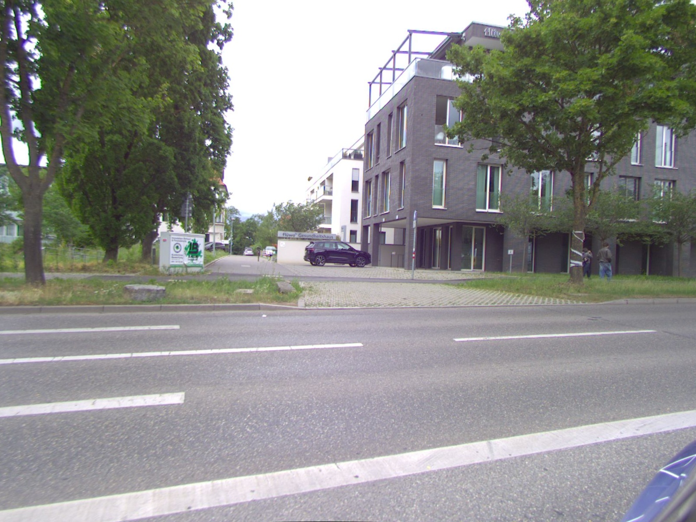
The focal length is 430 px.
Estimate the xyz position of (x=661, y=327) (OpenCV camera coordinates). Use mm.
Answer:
(6015, 1229, 8632)

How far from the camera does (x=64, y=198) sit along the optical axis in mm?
15594

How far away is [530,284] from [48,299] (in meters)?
13.9

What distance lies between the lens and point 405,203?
2483cm

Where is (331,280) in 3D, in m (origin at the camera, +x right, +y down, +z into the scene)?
(-0.61, 0.70, 16.15)

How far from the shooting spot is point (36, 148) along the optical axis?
31.1ft

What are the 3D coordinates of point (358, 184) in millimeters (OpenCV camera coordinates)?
(936, -6983, 40925)

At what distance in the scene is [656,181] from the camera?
26.9 m

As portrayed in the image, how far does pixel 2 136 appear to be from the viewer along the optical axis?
28.9 feet

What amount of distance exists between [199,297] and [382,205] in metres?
20.8

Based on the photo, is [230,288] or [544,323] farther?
[230,288]

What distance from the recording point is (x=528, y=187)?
25766mm

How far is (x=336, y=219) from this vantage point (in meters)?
41.8

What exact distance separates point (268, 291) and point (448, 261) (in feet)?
60.8

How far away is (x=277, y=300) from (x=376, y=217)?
809 inches

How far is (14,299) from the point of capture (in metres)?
7.73

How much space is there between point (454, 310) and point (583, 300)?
15.5 ft

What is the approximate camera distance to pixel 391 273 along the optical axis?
20.9 metres

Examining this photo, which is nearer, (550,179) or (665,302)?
(665,302)

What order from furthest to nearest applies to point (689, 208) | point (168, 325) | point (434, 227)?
point (434, 227), point (689, 208), point (168, 325)

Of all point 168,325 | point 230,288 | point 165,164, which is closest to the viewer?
point 168,325

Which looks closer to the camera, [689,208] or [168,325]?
[168,325]

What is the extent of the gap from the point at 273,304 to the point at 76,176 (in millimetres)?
10584
